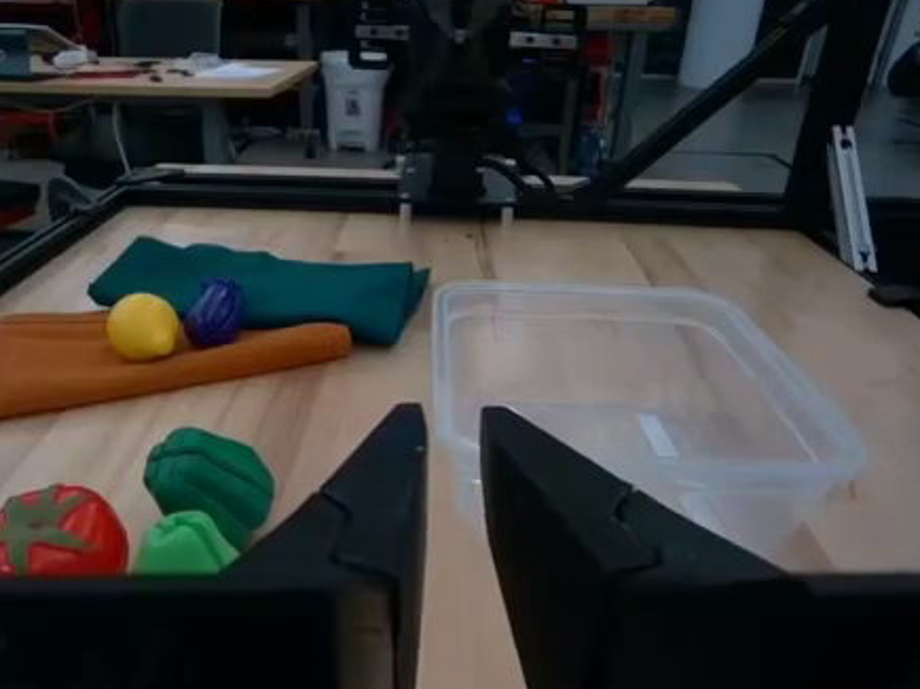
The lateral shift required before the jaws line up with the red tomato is 0.136 metres left.
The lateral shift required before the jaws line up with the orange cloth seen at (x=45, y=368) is 0.226 metres left.
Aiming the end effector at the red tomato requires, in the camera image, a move down.
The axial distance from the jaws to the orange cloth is 0.291 metres.
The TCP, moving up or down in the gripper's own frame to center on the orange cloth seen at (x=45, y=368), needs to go 0.114 metres down.
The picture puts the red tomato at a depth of 0.254 metres.
